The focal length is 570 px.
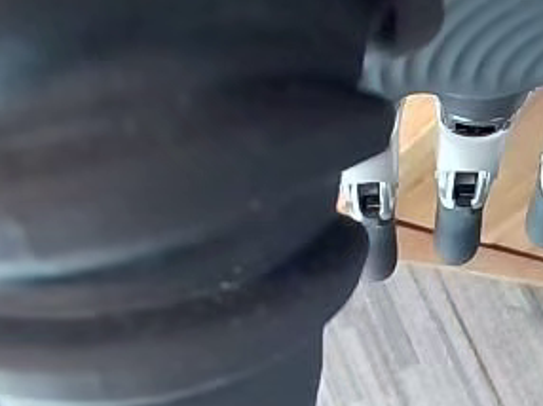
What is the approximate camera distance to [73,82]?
1.98 inches

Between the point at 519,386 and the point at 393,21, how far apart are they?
2.034 feet

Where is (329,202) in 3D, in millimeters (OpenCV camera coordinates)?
(6, 0, 65)

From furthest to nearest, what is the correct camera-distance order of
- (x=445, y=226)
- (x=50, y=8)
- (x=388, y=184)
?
(x=445, y=226), (x=388, y=184), (x=50, y=8)

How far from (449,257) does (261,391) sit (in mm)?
135

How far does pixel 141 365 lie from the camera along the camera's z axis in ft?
0.179

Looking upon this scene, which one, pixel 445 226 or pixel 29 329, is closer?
pixel 29 329

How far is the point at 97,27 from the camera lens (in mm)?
49

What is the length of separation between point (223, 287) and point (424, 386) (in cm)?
68.5

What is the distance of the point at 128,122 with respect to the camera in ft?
0.168

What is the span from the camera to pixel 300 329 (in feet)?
0.200

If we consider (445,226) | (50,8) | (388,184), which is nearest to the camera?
(50,8)

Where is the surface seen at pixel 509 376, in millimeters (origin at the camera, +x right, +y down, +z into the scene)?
(266, 193, 596)

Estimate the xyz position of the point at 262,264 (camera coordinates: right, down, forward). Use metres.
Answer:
(-0.001, 0.006, 0.059)

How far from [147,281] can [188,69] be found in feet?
0.062

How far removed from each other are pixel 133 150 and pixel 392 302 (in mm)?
714

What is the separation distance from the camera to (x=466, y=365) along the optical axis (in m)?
0.640

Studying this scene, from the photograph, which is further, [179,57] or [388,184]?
[388,184]

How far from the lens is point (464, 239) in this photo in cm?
17.3

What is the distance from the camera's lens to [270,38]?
2.16 inches

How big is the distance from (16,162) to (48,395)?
0.070ft

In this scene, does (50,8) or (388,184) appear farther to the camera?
(388,184)

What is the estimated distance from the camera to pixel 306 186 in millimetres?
59
